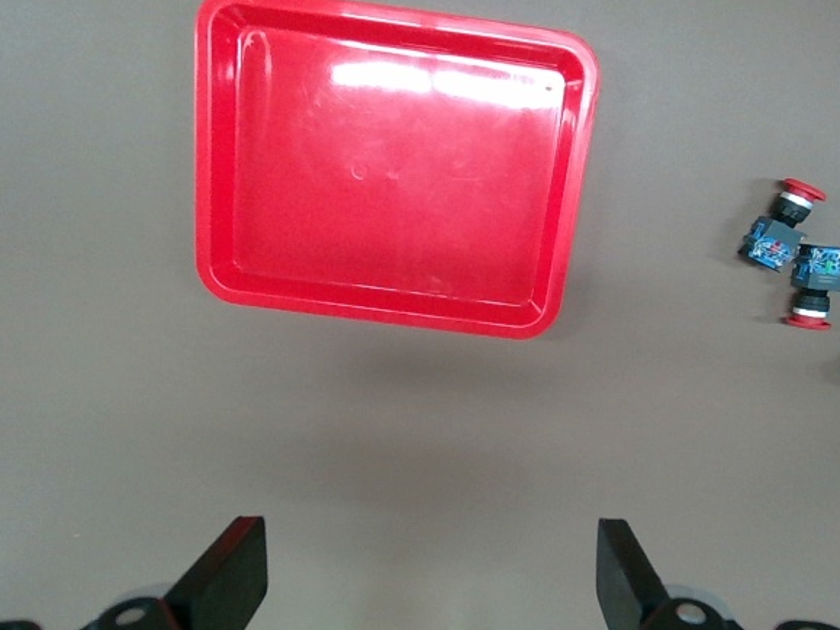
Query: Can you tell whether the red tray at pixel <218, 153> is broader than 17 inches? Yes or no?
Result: No
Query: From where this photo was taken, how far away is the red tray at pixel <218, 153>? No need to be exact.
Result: I'd say 49 centimeters.
